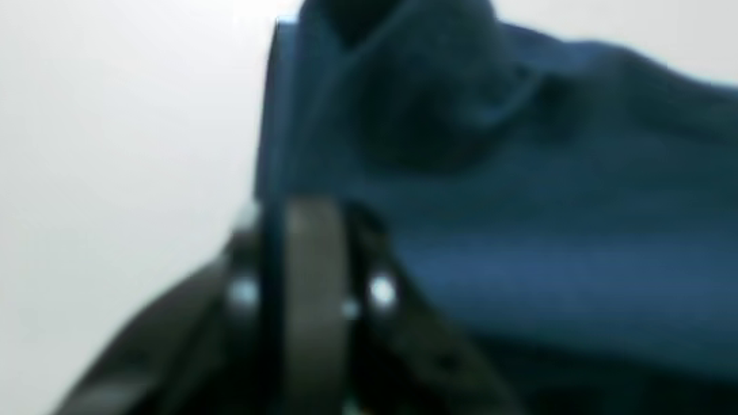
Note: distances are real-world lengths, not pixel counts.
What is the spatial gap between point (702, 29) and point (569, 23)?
31 millimetres

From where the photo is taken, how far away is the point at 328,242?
106mm

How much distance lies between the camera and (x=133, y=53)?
0.516 ft

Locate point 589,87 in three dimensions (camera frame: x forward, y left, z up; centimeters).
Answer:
(16.4, -4.5, 2.4)

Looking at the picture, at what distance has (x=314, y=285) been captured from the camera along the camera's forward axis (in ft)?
0.330

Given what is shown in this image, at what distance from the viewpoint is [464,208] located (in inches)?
6.15

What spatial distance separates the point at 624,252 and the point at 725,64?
0.053 metres

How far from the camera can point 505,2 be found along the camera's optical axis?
17.4 cm

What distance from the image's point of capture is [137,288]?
0.495 feet

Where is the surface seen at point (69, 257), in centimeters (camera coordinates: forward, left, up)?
(15.0, 6.3, -1.0)

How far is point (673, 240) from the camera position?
16.3 cm

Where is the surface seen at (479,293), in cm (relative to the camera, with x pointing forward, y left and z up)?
(15.1, -2.2, -1.8)

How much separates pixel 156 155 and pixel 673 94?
11.2cm

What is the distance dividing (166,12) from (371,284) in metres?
0.089

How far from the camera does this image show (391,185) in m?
0.153

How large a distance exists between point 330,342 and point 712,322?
0.321 feet

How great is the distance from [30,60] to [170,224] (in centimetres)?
4.5

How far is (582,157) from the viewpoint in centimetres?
16.4
